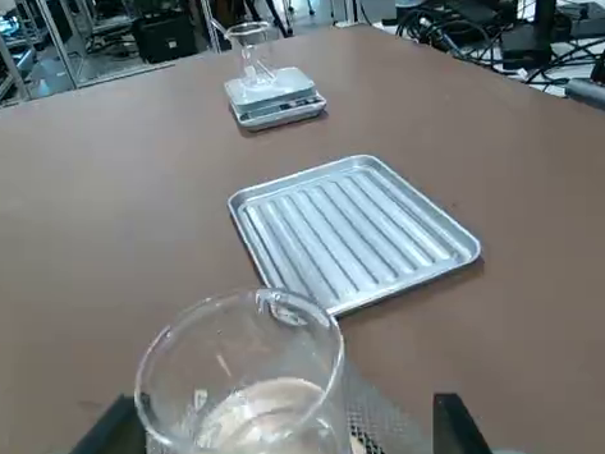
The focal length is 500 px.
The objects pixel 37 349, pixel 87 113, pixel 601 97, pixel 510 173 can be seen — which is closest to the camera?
pixel 37 349

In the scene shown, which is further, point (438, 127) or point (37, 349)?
point (438, 127)

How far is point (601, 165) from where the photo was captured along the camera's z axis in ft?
1.832

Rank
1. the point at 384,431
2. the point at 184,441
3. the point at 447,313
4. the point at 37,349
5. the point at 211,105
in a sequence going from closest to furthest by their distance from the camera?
the point at 184,441
the point at 384,431
the point at 447,313
the point at 37,349
the point at 211,105

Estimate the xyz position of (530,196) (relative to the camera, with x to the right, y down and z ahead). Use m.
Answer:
(0.249, -0.033, 0.531)

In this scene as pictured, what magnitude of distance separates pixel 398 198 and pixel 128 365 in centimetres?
32.5

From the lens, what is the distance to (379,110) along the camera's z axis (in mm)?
803

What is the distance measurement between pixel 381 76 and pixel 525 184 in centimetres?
47.3

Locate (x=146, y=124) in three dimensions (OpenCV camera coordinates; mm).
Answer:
(-288, -190, 925)

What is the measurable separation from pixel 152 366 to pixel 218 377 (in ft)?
0.088

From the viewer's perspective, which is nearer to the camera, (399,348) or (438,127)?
(399,348)

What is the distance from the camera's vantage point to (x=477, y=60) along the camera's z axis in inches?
37.34

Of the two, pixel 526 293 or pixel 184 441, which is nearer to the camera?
pixel 184 441

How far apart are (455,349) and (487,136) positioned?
38.8 centimetres

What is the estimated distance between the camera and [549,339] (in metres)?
0.368

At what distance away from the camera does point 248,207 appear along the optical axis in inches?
23.50

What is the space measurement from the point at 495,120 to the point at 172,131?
0.537 metres

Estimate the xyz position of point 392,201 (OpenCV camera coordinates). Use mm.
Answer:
(101, -29, 554)

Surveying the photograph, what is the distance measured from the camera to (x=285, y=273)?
1.578 ft

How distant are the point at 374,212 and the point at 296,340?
1.248 feet

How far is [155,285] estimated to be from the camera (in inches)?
19.96

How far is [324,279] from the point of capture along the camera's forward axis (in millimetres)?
462

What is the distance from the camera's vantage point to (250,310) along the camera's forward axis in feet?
0.577
